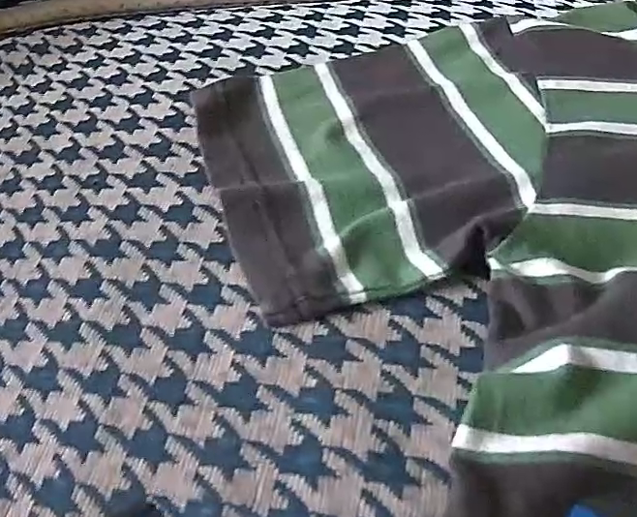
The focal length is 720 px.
(1) Is pixel [349, 471] more than 50 cm from where the picture was taken? Yes or no?
Solution: no
(2) How far does the camera sit from pixel [487, 78]? Answer in centimeters.
Solution: ~33.3 cm
(3) Find the distance between pixel [53, 422] and pixel [349, 471]. Answer in centimeters.
Solution: ~10.0 cm
(4) Who's farther from the camera here, pixel [410, 456] or pixel [450, 277]?
Solution: pixel [450, 277]
(5) Estimate the distance from the camera to pixel [53, 422]. Answer in centimeters.
Solution: ~22.4 cm
